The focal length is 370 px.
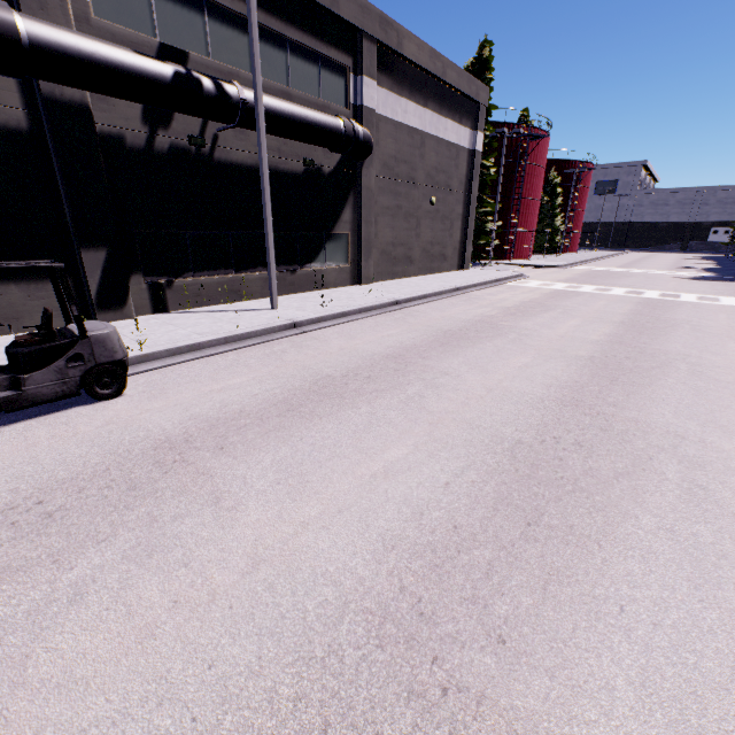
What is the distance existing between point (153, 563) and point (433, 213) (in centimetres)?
2230

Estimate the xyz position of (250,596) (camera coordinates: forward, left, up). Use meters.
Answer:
(2.89, 0.92, -1.80)

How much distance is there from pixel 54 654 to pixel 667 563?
15.8 ft

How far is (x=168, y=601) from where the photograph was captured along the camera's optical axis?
2.85 meters

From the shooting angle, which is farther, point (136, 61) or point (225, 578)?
point (136, 61)

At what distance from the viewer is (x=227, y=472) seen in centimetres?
437

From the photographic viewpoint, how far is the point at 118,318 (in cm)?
1043

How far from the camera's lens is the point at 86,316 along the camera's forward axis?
10039mm

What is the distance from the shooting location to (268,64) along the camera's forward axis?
12.4 m

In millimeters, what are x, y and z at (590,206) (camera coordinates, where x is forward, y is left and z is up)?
(76812, -46688, 33725)

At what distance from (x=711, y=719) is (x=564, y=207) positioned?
202 feet

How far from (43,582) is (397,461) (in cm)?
348

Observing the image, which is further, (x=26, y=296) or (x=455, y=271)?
(x=455, y=271)

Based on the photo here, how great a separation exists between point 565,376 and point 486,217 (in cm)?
2855

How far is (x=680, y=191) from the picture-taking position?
219ft

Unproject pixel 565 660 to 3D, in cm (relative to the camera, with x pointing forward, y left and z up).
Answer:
(248, -134, -198)

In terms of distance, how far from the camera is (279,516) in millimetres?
3711

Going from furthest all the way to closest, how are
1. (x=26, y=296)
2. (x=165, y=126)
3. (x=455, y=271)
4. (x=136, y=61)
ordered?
(x=455, y=271) → (x=165, y=126) → (x=26, y=296) → (x=136, y=61)

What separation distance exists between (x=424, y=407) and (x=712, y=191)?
8999 centimetres

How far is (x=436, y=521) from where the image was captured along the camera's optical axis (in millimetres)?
3660

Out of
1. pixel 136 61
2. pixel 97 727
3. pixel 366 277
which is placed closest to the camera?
pixel 97 727

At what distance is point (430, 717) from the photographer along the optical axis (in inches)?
85.9

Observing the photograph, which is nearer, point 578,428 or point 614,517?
point 614,517
